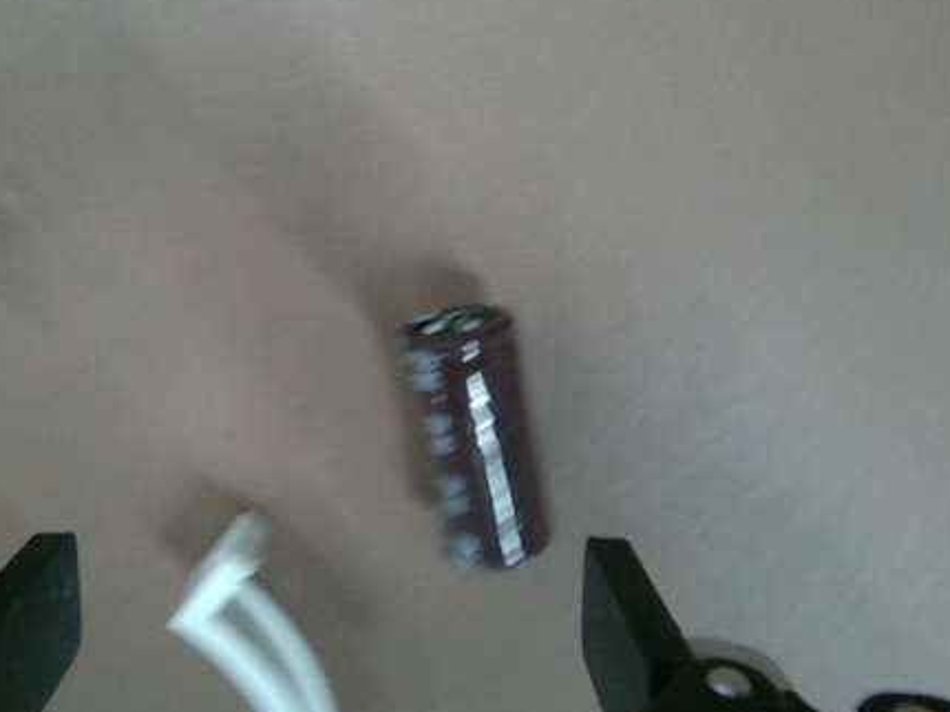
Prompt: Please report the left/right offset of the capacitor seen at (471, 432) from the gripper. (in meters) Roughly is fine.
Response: right by 0.03 m

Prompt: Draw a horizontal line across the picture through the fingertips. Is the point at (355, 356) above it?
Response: yes

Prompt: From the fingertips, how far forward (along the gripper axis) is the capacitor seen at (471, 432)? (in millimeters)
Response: 46 mm

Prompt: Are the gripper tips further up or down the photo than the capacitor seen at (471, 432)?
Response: down

